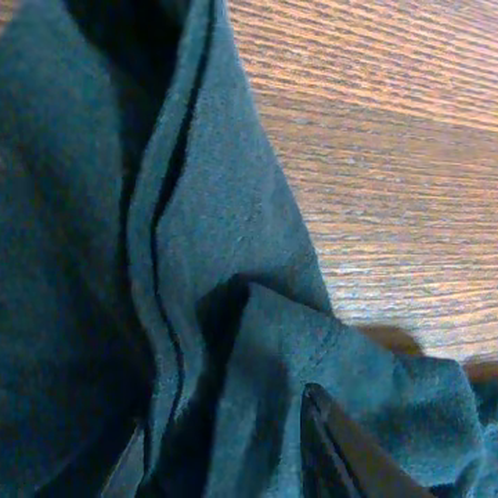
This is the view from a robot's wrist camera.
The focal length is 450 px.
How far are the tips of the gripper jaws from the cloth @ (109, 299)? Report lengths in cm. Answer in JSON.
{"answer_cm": 3.5}
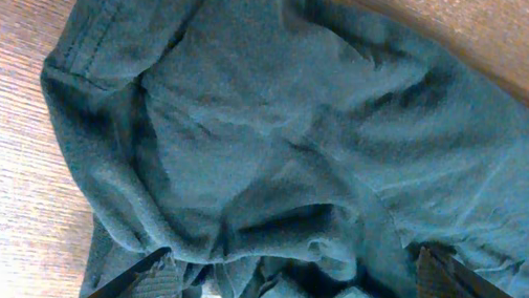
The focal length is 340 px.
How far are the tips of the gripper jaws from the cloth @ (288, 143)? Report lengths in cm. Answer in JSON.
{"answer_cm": 9.3}
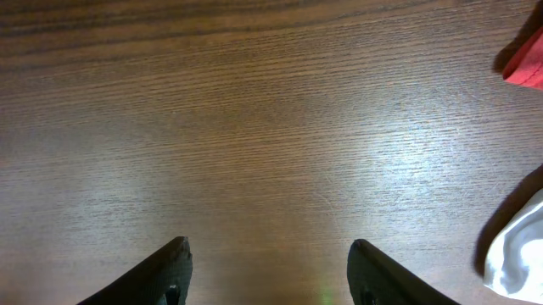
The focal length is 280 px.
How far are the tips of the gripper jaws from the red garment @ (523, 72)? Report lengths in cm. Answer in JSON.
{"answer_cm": 17.2}
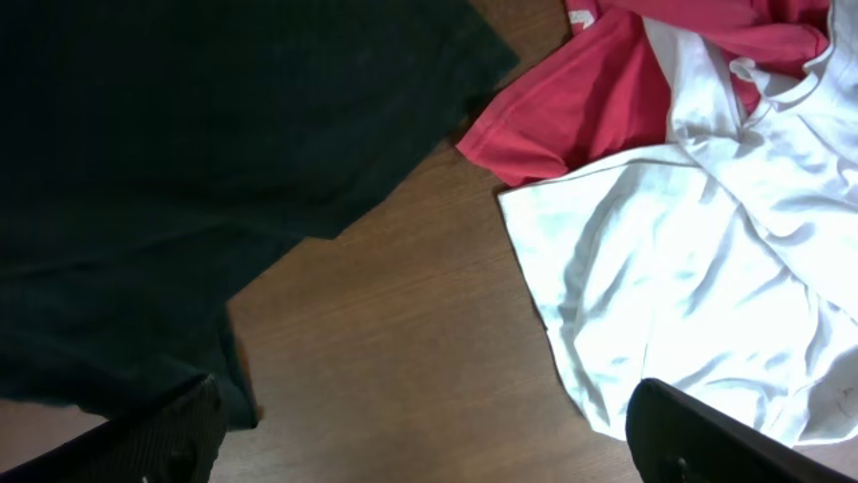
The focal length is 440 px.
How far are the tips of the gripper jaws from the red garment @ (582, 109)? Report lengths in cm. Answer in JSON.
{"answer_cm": 25.8}
